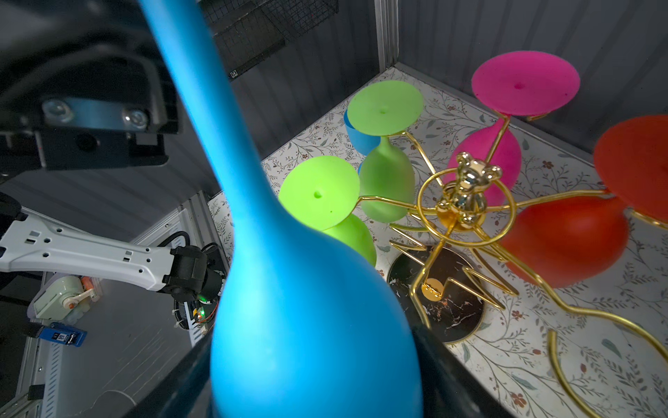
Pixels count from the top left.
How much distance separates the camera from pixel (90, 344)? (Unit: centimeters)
About 57.2 cm.
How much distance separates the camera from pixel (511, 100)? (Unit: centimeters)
About 20.0 cm.
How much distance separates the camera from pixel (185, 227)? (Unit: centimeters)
About 67.3 cm.
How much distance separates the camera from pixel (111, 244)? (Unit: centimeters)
About 38.6 cm.
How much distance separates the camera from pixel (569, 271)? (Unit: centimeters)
About 22.9 cm.
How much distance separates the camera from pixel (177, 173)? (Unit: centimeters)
About 66.0 cm.
